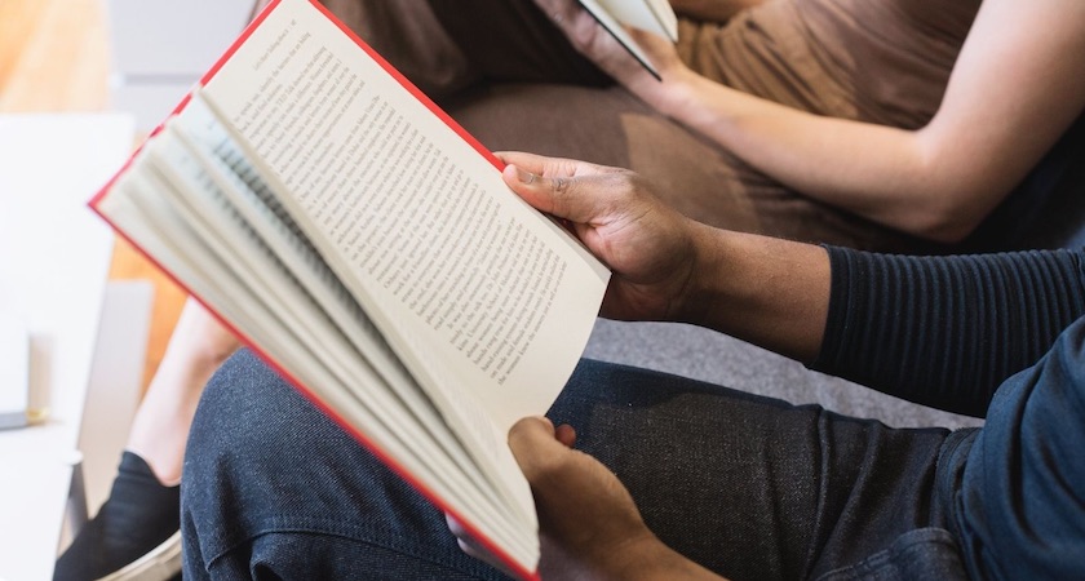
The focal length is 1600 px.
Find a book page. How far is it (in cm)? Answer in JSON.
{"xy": [292, 324], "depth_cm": 60.9}
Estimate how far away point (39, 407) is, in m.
0.87
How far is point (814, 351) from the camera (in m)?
0.81
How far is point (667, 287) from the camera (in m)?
0.80
